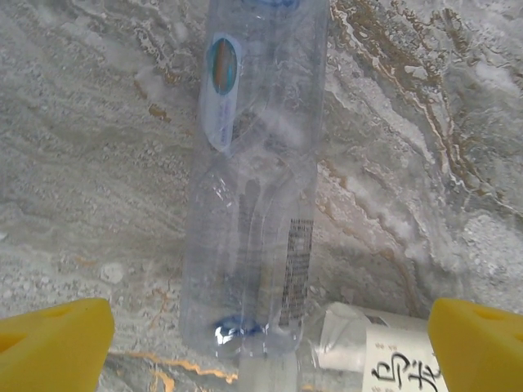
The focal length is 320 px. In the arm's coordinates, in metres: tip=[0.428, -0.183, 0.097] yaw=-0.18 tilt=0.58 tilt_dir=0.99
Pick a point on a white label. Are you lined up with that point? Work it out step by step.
White label: pixel (224, 53)
Going straight down, the gripper lands at: (252, 297)
Offset right in the picture ~ -0.008 m
Offset up in the picture ~ 0.114 m
Picture right, in the arm's axes = (cos(yaw), sin(yaw)) = (cos(-0.18), sin(-0.18)) = (0.984, -0.179)
Picture up, in the arm's axes = (-sin(yaw), cos(yaw)) = (0.179, 0.984)
Move = offset right * picture right + offset up * picture up = -0.008 * (0.984, -0.179) + 0.114 * (0.179, 0.984) = (0.013, 0.114) m
New position = tip + move = (0.428, -0.183) + (0.013, 0.114) = (0.441, -0.069) m
Distance to move = sqrt(0.013**2 + 0.114**2) = 0.115 m
Lined up (within 0.02 m)? 0.115 >= 0.02, so no
